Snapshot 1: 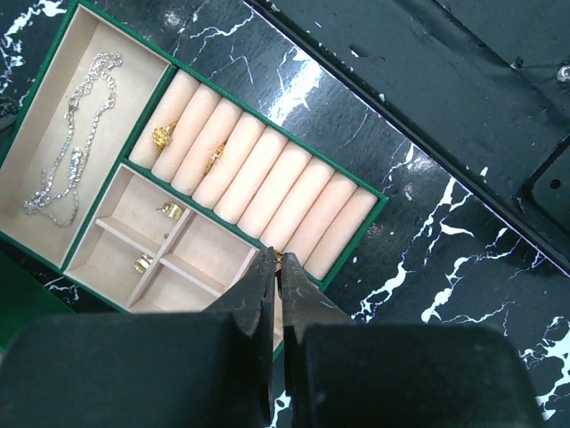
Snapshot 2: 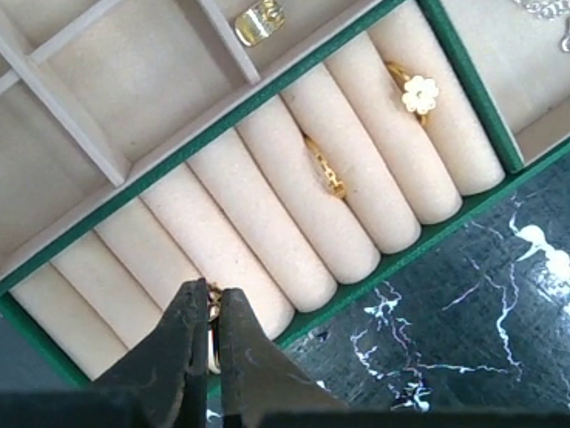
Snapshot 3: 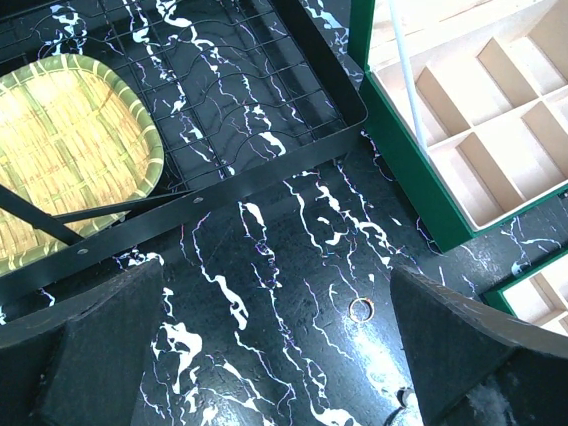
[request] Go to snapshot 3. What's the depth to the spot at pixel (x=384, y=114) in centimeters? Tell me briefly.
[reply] The distance from the camera to the spot at pixel (x=384, y=114) is 34.7 cm.
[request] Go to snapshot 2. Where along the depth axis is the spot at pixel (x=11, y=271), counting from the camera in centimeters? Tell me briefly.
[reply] The z-distance from the camera to the spot at pixel (x=11, y=271) is 16.3 cm.
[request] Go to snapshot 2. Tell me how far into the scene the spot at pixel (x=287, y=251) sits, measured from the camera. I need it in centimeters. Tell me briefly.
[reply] The camera is separated from the spot at pixel (x=287, y=251) by 18.1 cm.
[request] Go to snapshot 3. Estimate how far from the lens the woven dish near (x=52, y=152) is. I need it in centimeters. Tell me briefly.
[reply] Relative to the camera, the woven dish near (x=52, y=152) sits at a depth of 34.3 cm.
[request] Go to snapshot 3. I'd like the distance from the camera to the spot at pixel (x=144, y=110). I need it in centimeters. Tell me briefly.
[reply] The spot at pixel (x=144, y=110) sits 33.3 cm from the camera.
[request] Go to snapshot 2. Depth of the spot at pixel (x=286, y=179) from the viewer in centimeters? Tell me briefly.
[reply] The distance from the camera to the spot at pixel (x=286, y=179) is 17.5 cm.
